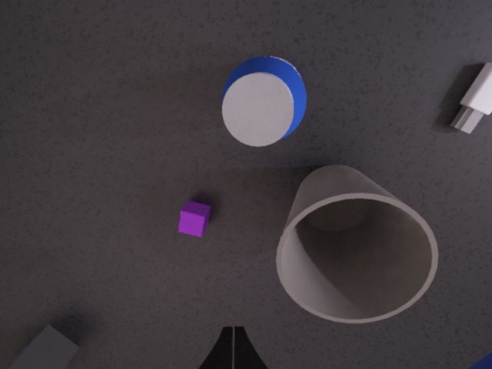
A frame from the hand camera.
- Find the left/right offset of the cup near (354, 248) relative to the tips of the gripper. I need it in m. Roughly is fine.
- Should be 0.09m right.
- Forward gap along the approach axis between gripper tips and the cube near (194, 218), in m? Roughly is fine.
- About 0.10m, forward only.
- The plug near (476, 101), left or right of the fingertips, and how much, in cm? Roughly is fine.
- Close to 16cm right.
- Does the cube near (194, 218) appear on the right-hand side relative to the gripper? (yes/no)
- no
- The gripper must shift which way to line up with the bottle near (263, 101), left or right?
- Confirmed: right.
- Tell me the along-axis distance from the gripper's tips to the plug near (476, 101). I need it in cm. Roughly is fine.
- Something like 6cm.
